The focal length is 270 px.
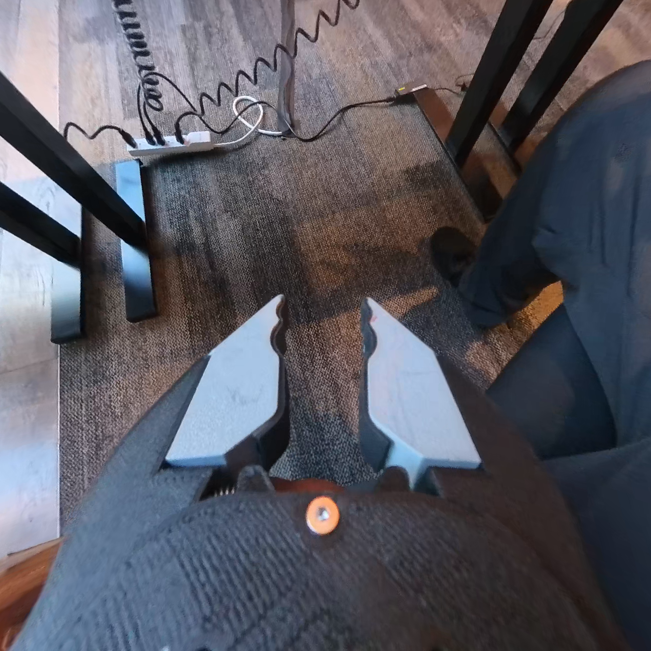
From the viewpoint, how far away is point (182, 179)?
892 millimetres

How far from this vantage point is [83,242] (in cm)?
81.9

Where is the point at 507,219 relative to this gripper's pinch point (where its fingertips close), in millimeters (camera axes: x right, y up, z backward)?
(274, 145, -259)

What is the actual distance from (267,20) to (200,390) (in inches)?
66.94

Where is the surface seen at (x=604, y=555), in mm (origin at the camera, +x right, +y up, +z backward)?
(133, -109, -130)

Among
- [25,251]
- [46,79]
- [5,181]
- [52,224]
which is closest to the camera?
[52,224]

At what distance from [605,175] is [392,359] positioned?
22.2 centimetres

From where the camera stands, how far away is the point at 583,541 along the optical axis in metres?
0.14

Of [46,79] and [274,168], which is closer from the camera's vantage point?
[274,168]

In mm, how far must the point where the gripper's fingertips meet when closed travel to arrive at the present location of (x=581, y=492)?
183

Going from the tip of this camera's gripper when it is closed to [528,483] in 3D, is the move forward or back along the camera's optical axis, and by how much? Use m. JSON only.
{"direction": "back", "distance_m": 0.094}

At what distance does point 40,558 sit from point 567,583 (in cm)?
78.3

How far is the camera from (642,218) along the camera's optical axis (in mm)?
166

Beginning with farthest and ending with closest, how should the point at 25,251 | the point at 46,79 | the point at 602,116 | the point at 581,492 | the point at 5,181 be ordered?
the point at 46,79 → the point at 5,181 → the point at 25,251 → the point at 602,116 → the point at 581,492

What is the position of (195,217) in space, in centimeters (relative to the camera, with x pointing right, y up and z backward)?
(-40.1, 33.4, -84.5)

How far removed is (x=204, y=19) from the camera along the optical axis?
1156 millimetres

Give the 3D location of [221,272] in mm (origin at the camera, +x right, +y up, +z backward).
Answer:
(-299, 154, -787)

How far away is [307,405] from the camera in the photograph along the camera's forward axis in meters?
0.68

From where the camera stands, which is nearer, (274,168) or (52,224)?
(52,224)

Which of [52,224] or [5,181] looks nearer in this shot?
[52,224]

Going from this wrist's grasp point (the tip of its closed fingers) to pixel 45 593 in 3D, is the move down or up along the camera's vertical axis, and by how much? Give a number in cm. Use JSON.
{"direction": "down", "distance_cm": 5.9}

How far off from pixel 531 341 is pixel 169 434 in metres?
0.32

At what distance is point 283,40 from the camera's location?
0.81 m

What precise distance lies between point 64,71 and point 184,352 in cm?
129.0

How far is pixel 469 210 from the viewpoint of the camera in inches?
33.19

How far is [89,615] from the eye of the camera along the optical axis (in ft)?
0.13

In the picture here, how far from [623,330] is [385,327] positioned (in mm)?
171
